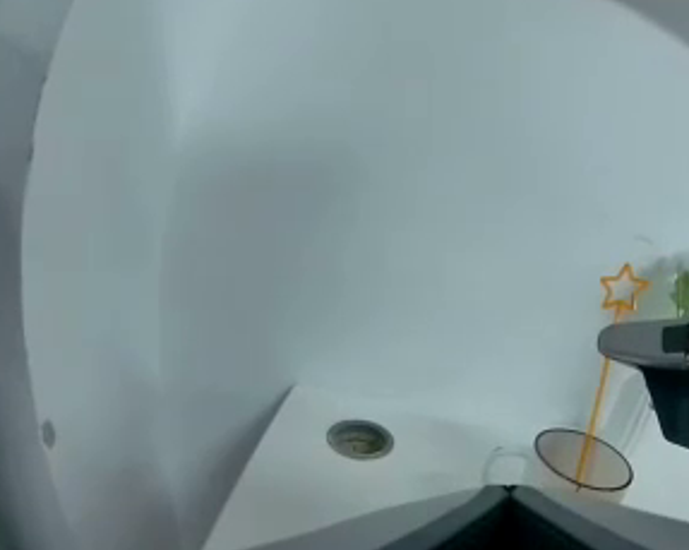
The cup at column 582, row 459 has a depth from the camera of 20.7 cm.
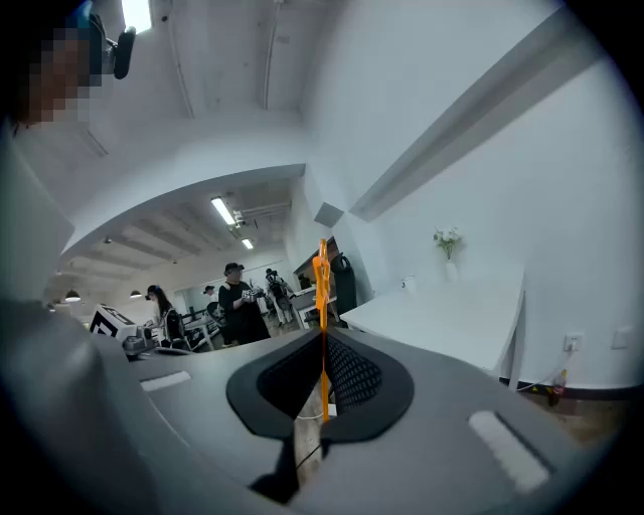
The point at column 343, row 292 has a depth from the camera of 129.7 cm.
